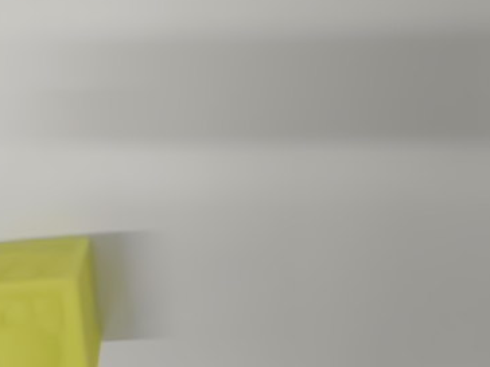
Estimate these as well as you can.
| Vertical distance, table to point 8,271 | 3.4 cm |
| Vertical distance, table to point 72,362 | 4.9 cm |
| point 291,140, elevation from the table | 0.0 cm |
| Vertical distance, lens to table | 30.2 cm |
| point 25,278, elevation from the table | 4.2 cm |
